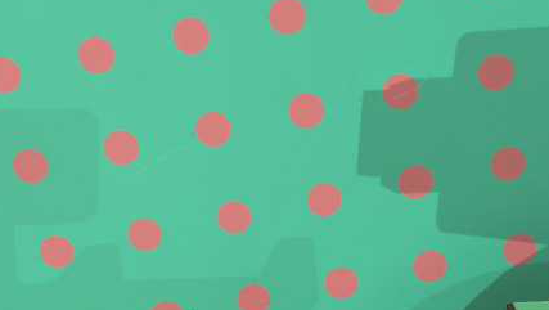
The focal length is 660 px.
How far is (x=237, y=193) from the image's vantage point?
0.224m

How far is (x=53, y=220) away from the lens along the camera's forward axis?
0.228 meters

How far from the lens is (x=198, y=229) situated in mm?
227

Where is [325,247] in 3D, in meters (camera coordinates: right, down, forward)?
(0.018, 0.032, 0.228)

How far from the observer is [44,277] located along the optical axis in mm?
233

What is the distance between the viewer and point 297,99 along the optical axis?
215 mm

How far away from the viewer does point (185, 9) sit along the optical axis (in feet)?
0.683

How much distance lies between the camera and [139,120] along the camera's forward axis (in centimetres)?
21.8

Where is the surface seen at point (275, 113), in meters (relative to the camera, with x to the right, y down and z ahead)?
(0.000, -0.014, 0.216)

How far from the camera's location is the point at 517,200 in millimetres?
222

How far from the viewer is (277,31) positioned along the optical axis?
0.686ft
